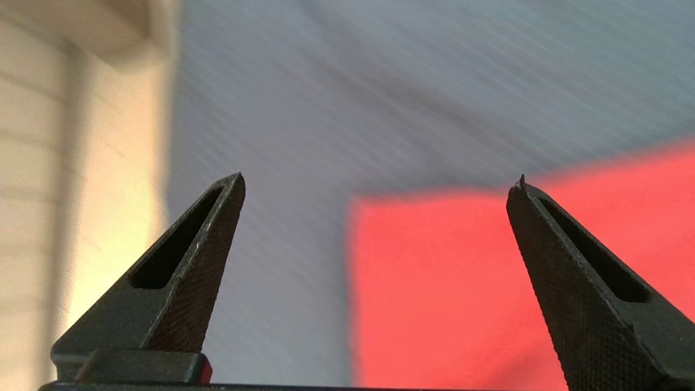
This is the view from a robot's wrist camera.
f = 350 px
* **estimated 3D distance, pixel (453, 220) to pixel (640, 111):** 0.112 metres.
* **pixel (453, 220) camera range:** 0.187 metres.
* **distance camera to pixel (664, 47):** 0.184 metres.
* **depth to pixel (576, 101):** 0.186 metres.
